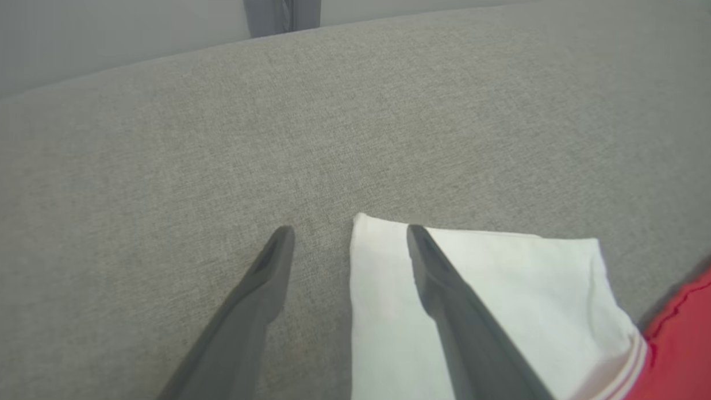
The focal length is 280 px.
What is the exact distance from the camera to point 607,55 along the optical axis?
0.254m

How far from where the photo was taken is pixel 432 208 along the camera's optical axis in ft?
0.501

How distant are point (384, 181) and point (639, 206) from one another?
0.173 meters

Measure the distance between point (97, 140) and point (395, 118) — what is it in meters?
0.163

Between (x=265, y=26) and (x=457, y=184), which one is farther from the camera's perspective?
(x=265, y=26)

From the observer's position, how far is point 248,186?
0.467 feet

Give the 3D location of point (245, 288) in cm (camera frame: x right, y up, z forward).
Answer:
(-3.0, -2.4, 7.7)

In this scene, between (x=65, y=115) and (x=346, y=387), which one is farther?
(x=65, y=115)

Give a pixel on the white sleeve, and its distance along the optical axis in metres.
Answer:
[493,293], 0.136 metres

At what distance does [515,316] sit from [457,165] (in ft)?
0.275

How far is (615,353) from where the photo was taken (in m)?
0.129

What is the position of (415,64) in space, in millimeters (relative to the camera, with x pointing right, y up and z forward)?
(43, 98, 203)

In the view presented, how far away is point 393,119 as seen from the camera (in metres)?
0.175

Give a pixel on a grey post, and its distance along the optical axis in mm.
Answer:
(281, 11), 432 mm

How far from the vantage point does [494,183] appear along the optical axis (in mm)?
166

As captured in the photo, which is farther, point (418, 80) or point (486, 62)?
point (486, 62)

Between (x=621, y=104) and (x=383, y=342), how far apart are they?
0.267m

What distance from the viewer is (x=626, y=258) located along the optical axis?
6.40 inches

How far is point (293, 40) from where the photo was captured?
0.652 feet
